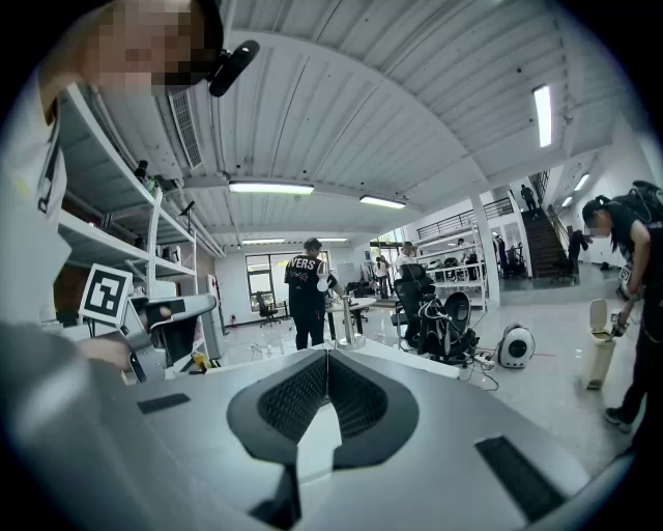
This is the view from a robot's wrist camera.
**Question:** depth of pixel <307, 144>
In metres, please. Answer in JSON.
**Answer:** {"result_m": 1.78}

**Question:** Give me the direct distance from pixel <226, 330> to pixel <334, 143>. In metres, please. Answer in JSON.
**Answer:** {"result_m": 5.37}

**Question:** depth from camera for pixel <425, 158>
In metres, please. Answer in JSON.
**Answer:** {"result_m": 2.10}

**Question:** Now determine: pixel <227, 305> or pixel <304, 328>, which is farther from the camera? Answer in JSON.
**Answer:** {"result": "pixel <227, 305>"}

